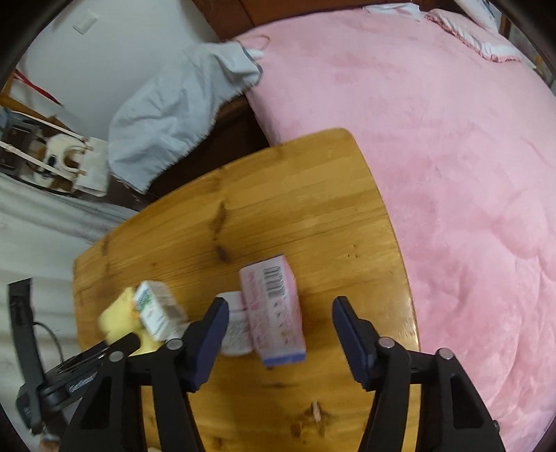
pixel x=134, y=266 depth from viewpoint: 10.2 in
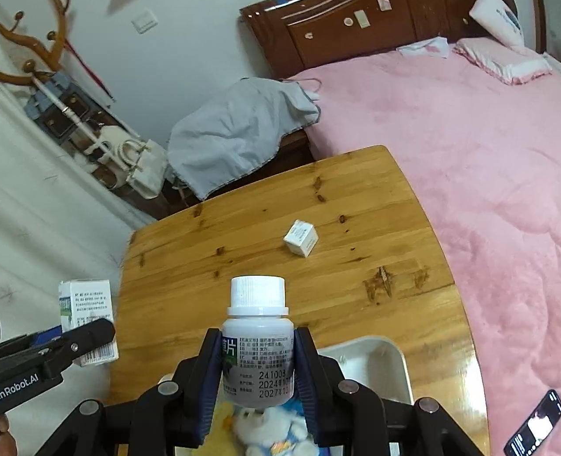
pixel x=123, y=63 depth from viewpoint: 33.5 in
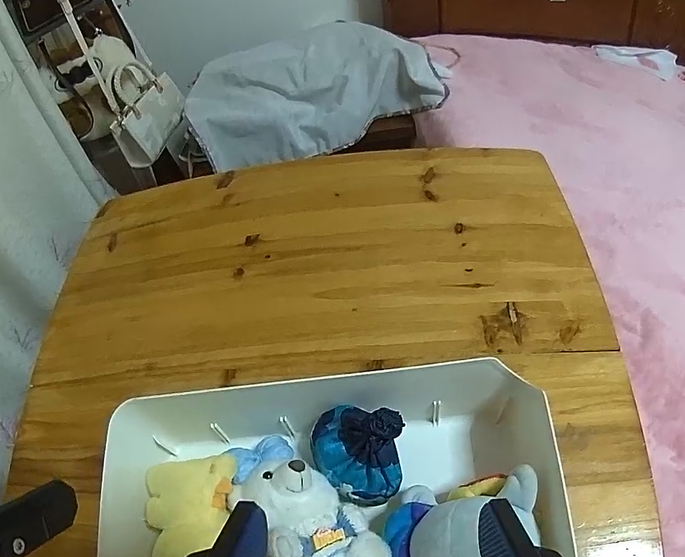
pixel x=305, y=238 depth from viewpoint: 19.9 in
